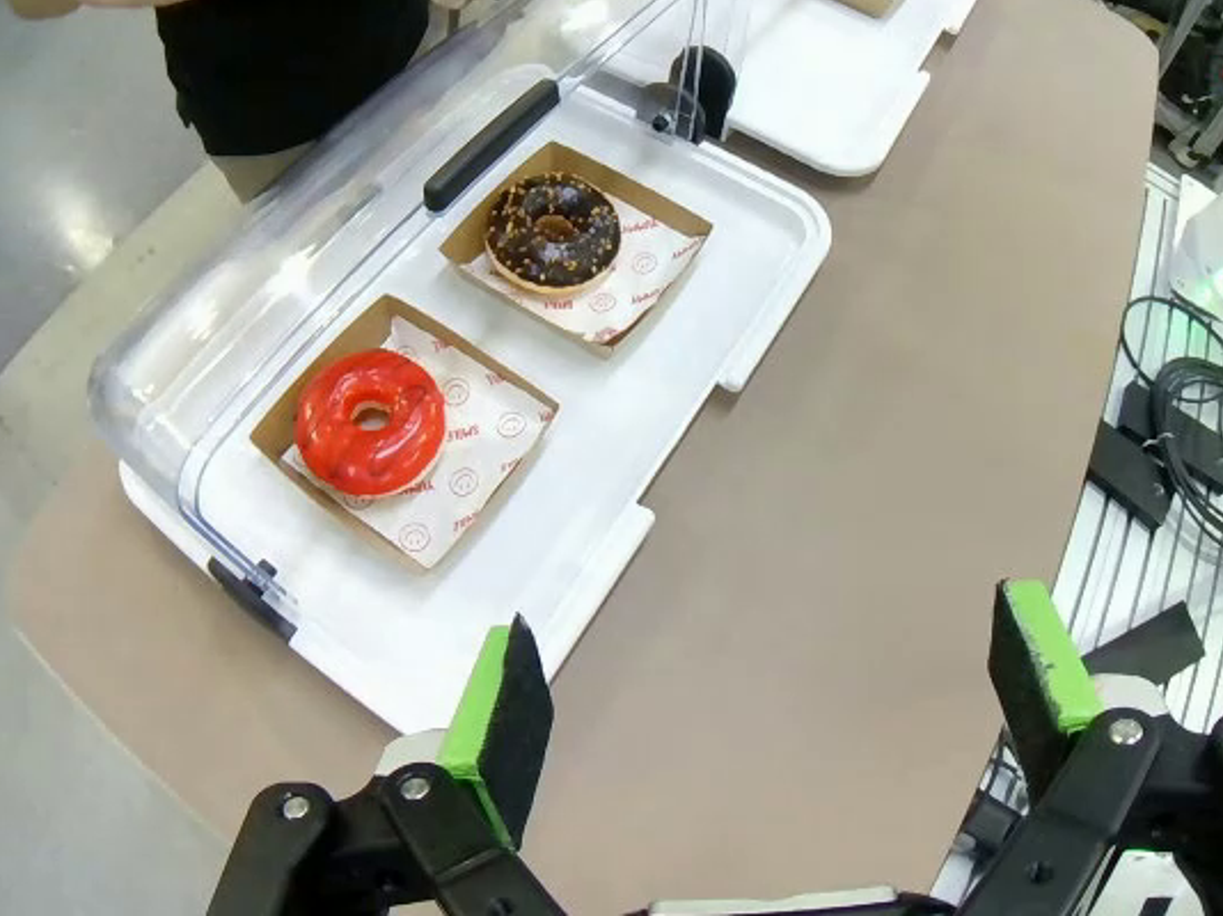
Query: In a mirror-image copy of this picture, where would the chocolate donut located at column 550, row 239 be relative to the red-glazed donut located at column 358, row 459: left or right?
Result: Left.
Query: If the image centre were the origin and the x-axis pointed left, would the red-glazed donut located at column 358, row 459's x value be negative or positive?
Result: Positive.
